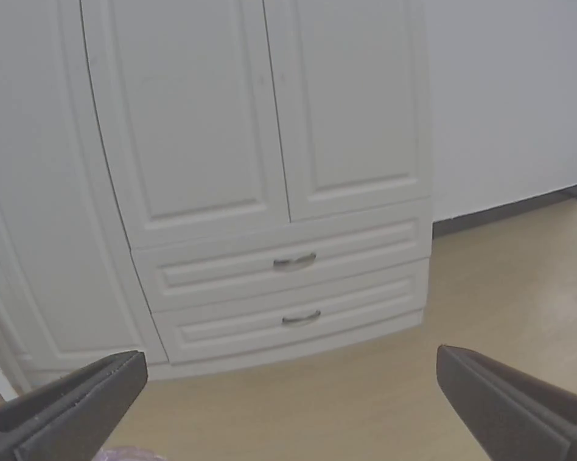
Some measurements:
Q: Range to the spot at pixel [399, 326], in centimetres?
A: 97.2 centimetres
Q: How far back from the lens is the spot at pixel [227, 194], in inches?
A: 28.1 inches
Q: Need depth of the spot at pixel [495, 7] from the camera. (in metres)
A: 1.085 metres
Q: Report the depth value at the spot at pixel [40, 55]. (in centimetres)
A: 51.5 centimetres
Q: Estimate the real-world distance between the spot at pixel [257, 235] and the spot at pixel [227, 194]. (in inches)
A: 4.9 inches
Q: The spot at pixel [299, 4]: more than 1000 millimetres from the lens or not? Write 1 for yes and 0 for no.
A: 0
